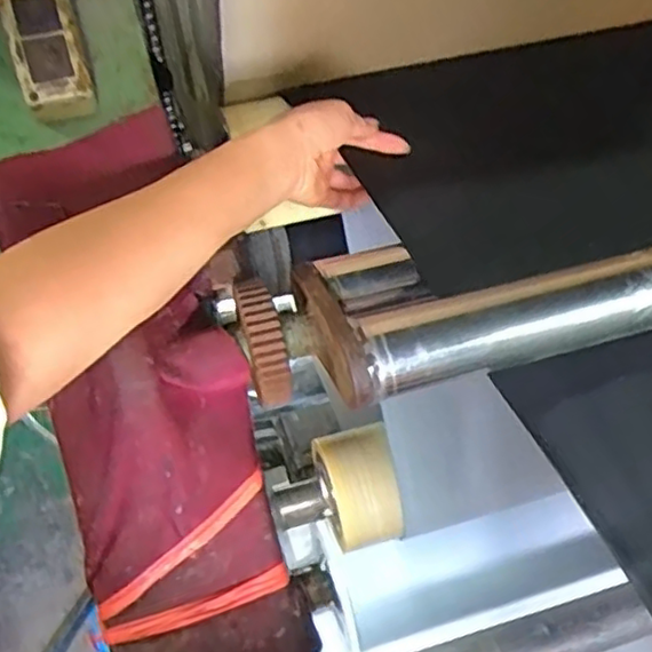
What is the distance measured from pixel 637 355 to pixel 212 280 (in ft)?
0.919

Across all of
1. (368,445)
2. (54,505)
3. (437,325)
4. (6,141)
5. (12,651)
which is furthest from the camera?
(54,505)

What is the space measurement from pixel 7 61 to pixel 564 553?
81.9 centimetres

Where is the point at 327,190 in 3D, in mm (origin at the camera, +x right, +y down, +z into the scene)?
(1, -111, 606)

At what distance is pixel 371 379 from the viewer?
405mm

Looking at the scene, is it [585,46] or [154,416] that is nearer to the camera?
[154,416]

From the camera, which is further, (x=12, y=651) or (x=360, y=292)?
(x=12, y=651)

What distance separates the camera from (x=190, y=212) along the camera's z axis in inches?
17.81

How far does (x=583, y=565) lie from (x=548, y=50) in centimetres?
63.7

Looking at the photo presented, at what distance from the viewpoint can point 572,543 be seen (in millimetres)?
919

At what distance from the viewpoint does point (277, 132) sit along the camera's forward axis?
1.651 ft

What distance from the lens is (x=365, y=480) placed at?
32.91 inches

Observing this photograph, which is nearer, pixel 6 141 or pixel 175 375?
pixel 175 375

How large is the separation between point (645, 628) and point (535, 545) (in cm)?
15.4

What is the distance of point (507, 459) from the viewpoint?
2.625 feet

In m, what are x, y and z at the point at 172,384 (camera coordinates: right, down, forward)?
(-0.092, 0.036, 0.435)

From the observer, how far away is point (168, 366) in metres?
0.440

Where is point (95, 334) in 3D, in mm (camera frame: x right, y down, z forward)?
(-129, 5, 407)

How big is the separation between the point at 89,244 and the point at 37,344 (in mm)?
66

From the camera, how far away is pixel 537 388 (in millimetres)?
444

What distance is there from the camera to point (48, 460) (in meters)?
1.904

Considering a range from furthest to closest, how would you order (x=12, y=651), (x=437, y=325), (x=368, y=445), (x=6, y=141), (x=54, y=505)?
(x=54, y=505), (x=12, y=651), (x=368, y=445), (x=6, y=141), (x=437, y=325)
